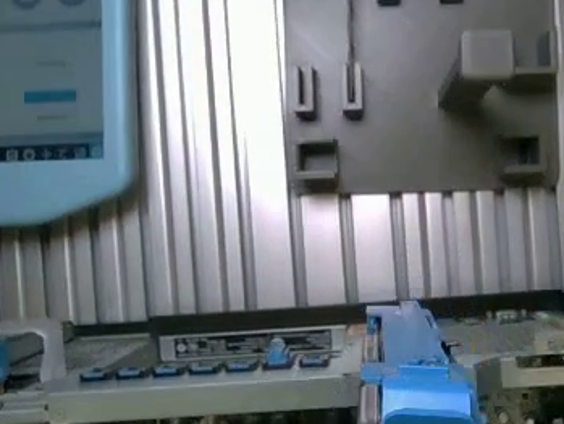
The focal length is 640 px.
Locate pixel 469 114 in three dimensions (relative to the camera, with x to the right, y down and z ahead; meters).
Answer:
(0.143, -0.075, 0.473)

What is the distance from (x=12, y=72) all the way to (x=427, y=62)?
31.0 cm

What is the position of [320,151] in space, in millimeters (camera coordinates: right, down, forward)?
(29, -45, 471)

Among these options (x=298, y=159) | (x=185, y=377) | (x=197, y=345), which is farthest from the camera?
(x=197, y=345)

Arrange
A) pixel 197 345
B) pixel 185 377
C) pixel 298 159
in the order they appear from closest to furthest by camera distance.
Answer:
pixel 185 377 < pixel 298 159 < pixel 197 345

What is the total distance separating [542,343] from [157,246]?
0.30m

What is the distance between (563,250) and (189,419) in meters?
0.31

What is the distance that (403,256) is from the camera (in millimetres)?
486

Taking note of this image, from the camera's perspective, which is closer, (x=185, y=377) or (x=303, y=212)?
(x=185, y=377)

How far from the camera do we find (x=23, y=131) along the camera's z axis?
19.38 inches

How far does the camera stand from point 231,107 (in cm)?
50.5

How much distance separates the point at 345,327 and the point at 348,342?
44 millimetres

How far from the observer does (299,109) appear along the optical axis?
46.8cm

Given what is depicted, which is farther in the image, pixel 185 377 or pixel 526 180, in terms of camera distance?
pixel 526 180

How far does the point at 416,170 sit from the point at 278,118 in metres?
0.11

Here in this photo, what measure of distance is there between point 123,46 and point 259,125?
0.11 m

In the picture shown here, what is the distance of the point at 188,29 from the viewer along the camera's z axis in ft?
1.68

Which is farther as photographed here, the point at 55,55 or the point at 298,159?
the point at 55,55

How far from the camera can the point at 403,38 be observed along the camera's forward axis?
1.577 feet

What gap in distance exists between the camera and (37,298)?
52.6cm

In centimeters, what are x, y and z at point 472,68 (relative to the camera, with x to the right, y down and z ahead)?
(10.4, -7.8, 33.8)

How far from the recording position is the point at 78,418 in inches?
13.48

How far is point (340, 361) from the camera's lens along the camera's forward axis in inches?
13.92
